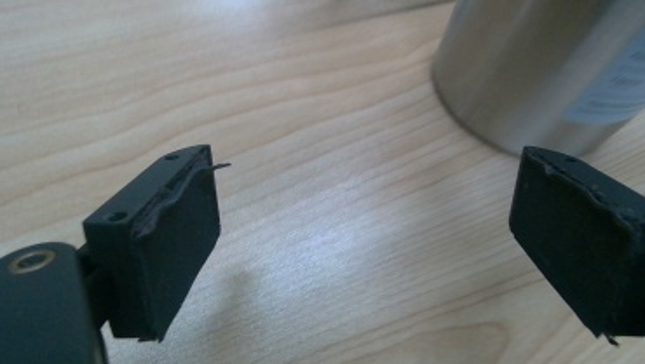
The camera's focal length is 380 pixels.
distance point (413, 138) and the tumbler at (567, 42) 2.6 inches
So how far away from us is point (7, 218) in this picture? 5.2 inches
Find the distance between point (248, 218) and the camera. 5.4 inches
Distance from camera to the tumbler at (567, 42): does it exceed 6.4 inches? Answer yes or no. no
